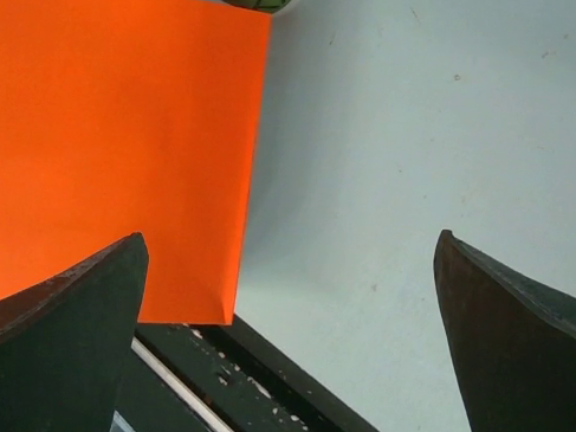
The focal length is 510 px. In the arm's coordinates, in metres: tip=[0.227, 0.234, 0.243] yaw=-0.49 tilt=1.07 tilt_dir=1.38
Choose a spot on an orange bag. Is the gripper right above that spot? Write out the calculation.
Orange bag: pixel (23, 100)
Spot straight below the gripper: (451, 243)
Error right in the picture ≈ -0.208 m
Error up in the picture ≈ 0.085 m
Picture right, in the arm's axes = (cos(yaw), sin(yaw)) = (cos(-0.49), sin(-0.49)) = (0.882, -0.471)
Picture up, in the arm's axes = (-sin(yaw), cos(yaw)) = (0.471, 0.882)
Move = error right × picture right + error up × picture up = -0.208 × (0.882, -0.471) + 0.085 × (0.471, 0.882) = (-0.143, 0.173) m
Target = tip + move = (0.227, 0.234) + (-0.143, 0.173) = (0.084, 0.407) m
Length of the move = √((-0.143)² + 0.173²) = 0.224 m
Lined up (within 0.02 m)? 0.224 ≥ 0.02, so no
